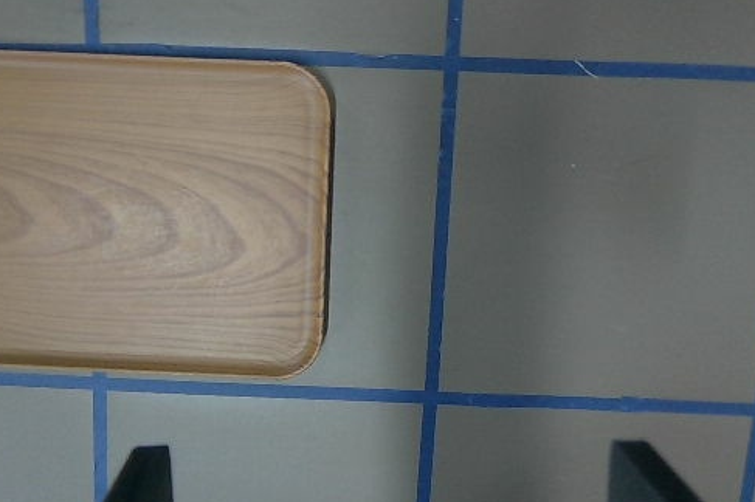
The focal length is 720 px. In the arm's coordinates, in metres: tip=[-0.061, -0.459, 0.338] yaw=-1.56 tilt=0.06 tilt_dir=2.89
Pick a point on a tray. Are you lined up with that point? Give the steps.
Tray: at (120, 213)
Spot straight below the gripper: (354, 206)
Gap right in the picture ≈ -0.165 m
Gap up in the picture ≈ -0.002 m
Picture right, in the arm's axes = (cos(yaw), sin(yaw)) = (cos(-1.56), sin(-1.56)) = (0.011, -1.000)
Picture up, in the arm's axes = (-sin(yaw), cos(yaw)) = (1.000, 0.011)
Move = gap right · picture right + gap up · picture up = -0.165 · (0.011, -1.000) + (-0.002) · (1.000, 0.011) = (-0.004, 0.165) m
Goal = tip + move = (-0.061, -0.459) + (-0.004, 0.165) = (-0.065, -0.294) m
Length of the move = √((-0.004)² + 0.165²) = 0.165 m
Lined up (within 0.02 m)? 0.165 ≥ 0.02, so no
